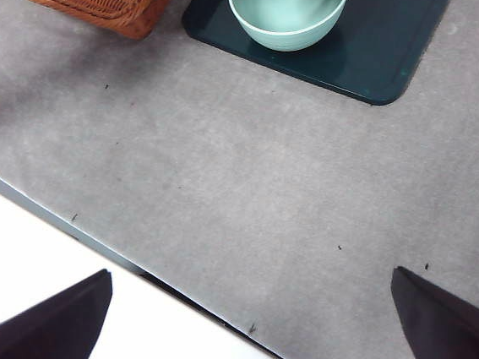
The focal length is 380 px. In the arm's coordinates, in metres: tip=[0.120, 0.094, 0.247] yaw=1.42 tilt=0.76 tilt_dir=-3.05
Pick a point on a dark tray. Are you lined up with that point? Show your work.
Dark tray: at (366, 61)
Going straight down, the gripper lands at: (309, 315)
Offset right in the picture ≈ 0.071 m
Offset up in the picture ≈ 0.252 m
Picture right, in the arm's axes = (cos(yaw), sin(yaw)) = (cos(1.42), sin(1.42)) = (0.150, 0.989)
Picture up, in the arm's axes = (-sin(yaw), cos(yaw)) = (-0.989, 0.150)
Move = offset right × picture right + offset up × picture up = 0.071 × (0.150, 0.989) + 0.252 × (-0.989, 0.150) = (-0.239, 0.108) m
Target = tip + move = (0.120, 0.094) + (-0.239, 0.108) = (-0.119, 0.202) m
Length of the move = √((-0.239)² + 0.108²) = 0.262 m
Lined up (within 0.02 m)? 0.262 ≥ 0.02, so no
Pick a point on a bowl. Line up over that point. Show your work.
Bowl: at (291, 20)
Going straight down, the gripper lands at: (309, 315)
Offset right in the picture ≈ -0.005 m
Offset up in the picture ≈ 0.312 m
Picture right, in the arm's axes = (cos(yaw), sin(yaw)) = (cos(1.42), sin(1.42)) = (0.150, 0.989)
Picture up, in the arm's axes = (-sin(yaw), cos(yaw)) = (-0.989, 0.150)
Move = offset right × picture right + offset up × picture up = -0.005 × (0.150, 0.989) + 0.312 × (-0.989, 0.150) = (-0.309, 0.042) m
Target = tip + move = (0.120, 0.094) + (-0.309, 0.042) = (-0.189, 0.136) m
Length of the move = √((-0.309)² + 0.042²) = 0.312 m
Lined up to begin with (within 0.02 m)? 0.312 ≥ 0.02, so no
